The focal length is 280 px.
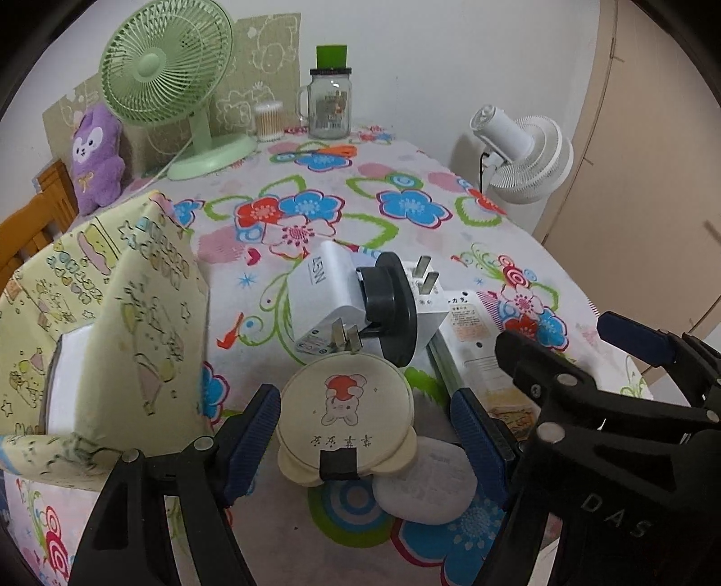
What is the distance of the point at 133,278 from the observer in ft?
0.29

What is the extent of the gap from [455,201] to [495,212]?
0.172ft

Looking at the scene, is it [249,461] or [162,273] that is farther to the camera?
[162,273]

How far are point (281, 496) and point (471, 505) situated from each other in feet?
0.34

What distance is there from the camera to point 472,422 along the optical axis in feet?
0.29

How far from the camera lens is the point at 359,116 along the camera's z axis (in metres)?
0.52

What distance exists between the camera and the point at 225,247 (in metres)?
0.23

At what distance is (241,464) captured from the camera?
7.2 cm

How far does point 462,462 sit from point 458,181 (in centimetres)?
35.6

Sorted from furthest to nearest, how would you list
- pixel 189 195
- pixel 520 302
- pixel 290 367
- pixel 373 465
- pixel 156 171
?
pixel 156 171
pixel 189 195
pixel 520 302
pixel 290 367
pixel 373 465

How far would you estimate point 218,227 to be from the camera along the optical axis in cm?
25.1

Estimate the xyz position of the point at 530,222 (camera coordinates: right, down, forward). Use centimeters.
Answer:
(76.0, -42.3, 104.4)

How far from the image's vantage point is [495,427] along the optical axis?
80 millimetres

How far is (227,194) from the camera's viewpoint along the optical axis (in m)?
0.30

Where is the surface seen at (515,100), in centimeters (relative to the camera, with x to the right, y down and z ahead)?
(47.4, -66.7, 56.6)

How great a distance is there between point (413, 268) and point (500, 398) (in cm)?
8.9

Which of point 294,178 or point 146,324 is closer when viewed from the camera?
point 146,324
